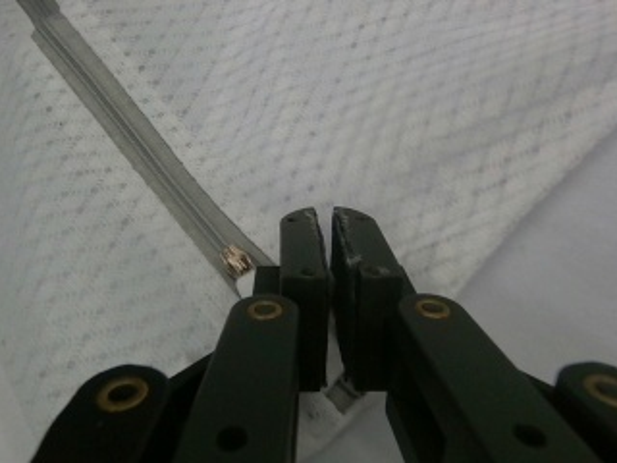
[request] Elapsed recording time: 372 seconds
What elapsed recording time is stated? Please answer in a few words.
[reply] 372 seconds
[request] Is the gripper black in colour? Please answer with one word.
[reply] Yes
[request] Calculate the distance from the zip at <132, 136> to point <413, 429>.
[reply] 120 millimeters.
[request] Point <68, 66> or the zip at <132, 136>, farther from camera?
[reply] Point <68, 66>.
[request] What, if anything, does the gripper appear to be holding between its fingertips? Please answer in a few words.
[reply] Nothing visible between the fingertips.
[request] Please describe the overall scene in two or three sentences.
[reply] A black two-fingered gripper extends from the bottom of the view over a pale, textured fabric with small holes. A grey strip resembling a zip runs diagonally from the upper left towards the gripper, with a small copper-coloured piece on it. A plain, pale surface is visible on the right.
